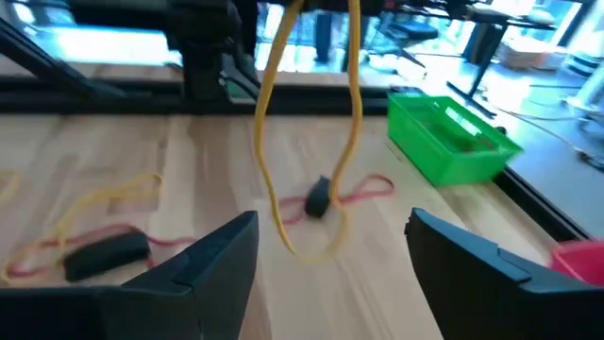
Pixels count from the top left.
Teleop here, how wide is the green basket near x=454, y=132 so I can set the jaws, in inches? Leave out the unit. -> 6.4
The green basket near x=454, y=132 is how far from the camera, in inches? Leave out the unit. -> 17.8
